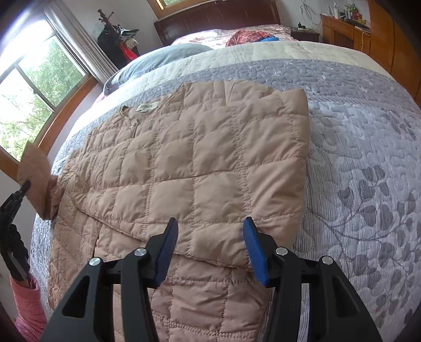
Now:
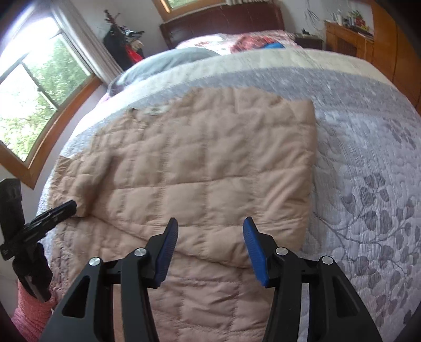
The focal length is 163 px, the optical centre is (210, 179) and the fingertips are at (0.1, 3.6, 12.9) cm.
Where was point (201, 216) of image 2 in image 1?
[188, 213]
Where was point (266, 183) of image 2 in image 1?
[254, 177]
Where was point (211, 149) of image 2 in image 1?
[199, 143]
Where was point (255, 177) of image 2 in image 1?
[243, 172]
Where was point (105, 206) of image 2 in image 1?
[97, 205]
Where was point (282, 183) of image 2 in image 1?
[272, 177]
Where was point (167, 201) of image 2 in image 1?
[154, 198]
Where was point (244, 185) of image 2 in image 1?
[231, 180]
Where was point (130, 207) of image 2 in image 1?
[120, 205]
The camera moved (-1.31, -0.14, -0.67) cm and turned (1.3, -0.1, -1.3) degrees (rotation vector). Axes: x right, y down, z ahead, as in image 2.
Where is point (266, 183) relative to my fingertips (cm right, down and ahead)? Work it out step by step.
Match in image 1: (254, 177)
Lens distortion: small
With the camera's turn undone = (254, 177) rotated by (-1.3, 0.1, 1.3) degrees = (254, 182)
Shift in x = 254 - 266 = -12 px
Pixels from centre = 254 - 210 = 44 px
Depth = (focal length · move right - pixels from centre · move ahead) / shift = (163 · (-1.31) - 44 · (-0.67)) / (-12) = (-213.53 - (-29.48)) / (-12) = -184.05 / (-12) = 15.3 cm
Right of the camera = (x - centre x) · depth / focal length = (266 - 210) · 15.3 / 163 = 5.3 cm
Down from the camera = (y - centre y) · depth / focal length = (183 - 179) · 15.3 / 163 = 0.4 cm
Offset = (right, down, depth) - fingertips = (5.3, 0.4, 15.3) - (0.1, 3.6, 12.9) = (5.2, -3.2, 2.4) cm
Between the fingers? no
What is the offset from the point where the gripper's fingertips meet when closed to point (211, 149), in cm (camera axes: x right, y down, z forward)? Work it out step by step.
Match in image 1: (199, 143)
Lens distortion: too large to triangulate
Depth ≈ 18.6 cm
Right of the camera = (x - centre x) · depth / focal length = (211 - 210) · 18.6 / 163 = 0.1 cm
Down from the camera = (y - centre y) · depth / focal length = (149 - 179) · 18.6 / 163 = -3.4 cm
Offset = (right, down, depth) - fingertips = (0.1, -3.4, 18.6) - (0.1, 3.6, 12.9) = (0.0, -7.0, 5.7) cm
Between the fingers? no
